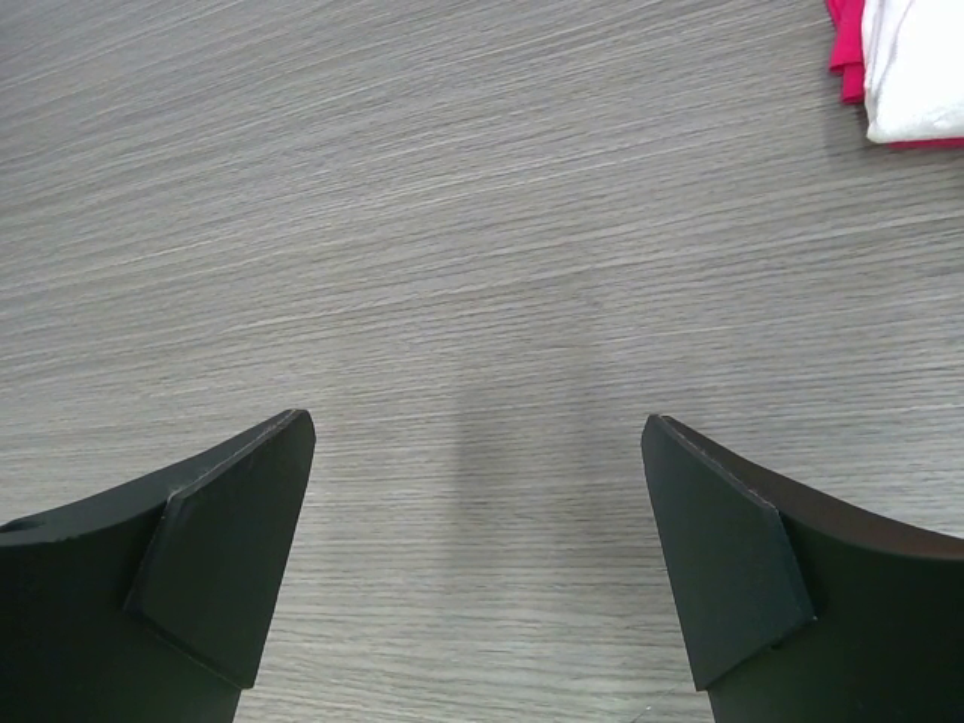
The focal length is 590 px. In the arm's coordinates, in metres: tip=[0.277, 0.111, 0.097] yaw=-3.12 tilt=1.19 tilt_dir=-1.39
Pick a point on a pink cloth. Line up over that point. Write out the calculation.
Pink cloth: pixel (851, 26)
Going straight down, the gripper lands at: (554, 466)
Offset right in the image ≈ 0.120 m
Offset up in the image ≈ 0.153 m
Image right, in the arm's axes = (cos(yaw), sin(yaw)) = (cos(-3.12), sin(-3.12)) = (-1.000, -0.022)
Image up, in the arm's axes = (-sin(yaw), cos(yaw)) = (0.022, -1.000)
Move = offset right * image right + offset up * image up = 0.120 * (-1.000, -0.022) + 0.153 * (0.022, -1.000) = (-0.117, -0.156) m
Goal = tip + move = (0.277, 0.111) + (-0.117, -0.156) = (0.160, -0.045) m
Length of the move = sqrt((-0.117)^2 + (-0.156)^2) = 0.195 m
Lined up to begin with (within 0.02 m)? 0.195 >= 0.02, so no
